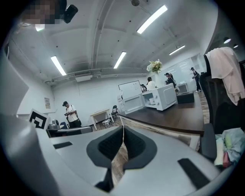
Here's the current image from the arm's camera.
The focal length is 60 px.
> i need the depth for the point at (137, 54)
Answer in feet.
Estimated at 11.8ft.
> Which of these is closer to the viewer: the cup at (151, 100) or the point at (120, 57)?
The closer one is the cup at (151, 100).
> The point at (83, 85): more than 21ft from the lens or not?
No
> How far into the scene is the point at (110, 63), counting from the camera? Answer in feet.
12.2ft.
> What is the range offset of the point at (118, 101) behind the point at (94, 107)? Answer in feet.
2.4ft, approximately.
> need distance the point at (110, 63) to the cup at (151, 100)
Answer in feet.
Close to 13.5ft.
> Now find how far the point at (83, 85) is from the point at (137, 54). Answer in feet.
I'd say 14.1ft.
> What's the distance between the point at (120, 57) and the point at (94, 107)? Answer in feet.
Just about 10.6ft.
